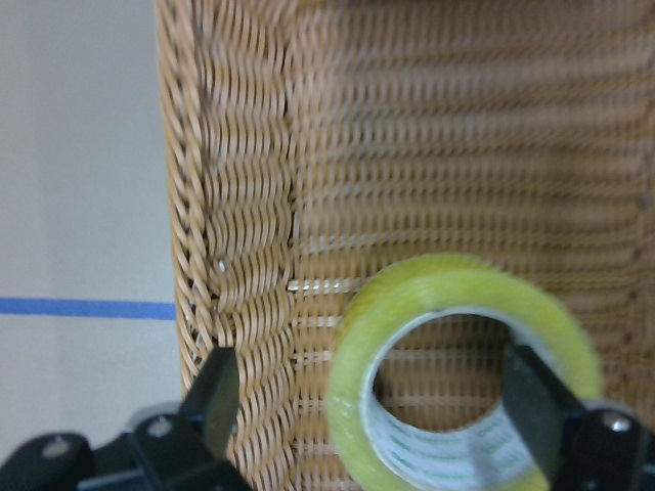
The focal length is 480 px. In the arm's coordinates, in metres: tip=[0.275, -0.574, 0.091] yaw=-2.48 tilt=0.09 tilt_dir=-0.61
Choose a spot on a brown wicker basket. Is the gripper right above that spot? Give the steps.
Brown wicker basket: pixel (349, 138)
Where the gripper would land: (368, 326)
Offset right in the picture: about -0.008 m
Offset up in the picture: about 0.081 m
Picture right, in the arm's axes = (cos(yaw), sin(yaw)) = (cos(-2.48), sin(-2.48)) = (-0.789, -0.614)
Picture up, in the arm's axes = (-sin(yaw), cos(yaw)) = (0.614, -0.789)
Move = offset right * picture right + offset up * picture up = -0.008 * (-0.789, -0.614) + 0.081 * (0.614, -0.789) = (0.056, -0.059) m
Target = tip + move = (0.275, -0.574) + (0.056, -0.059) = (0.331, -0.633) m
Length of the move = sqrt(0.056^2 + (-0.059)^2) = 0.081 m
Lined up (within 0.02 m)? 0.081 >= 0.02, so no
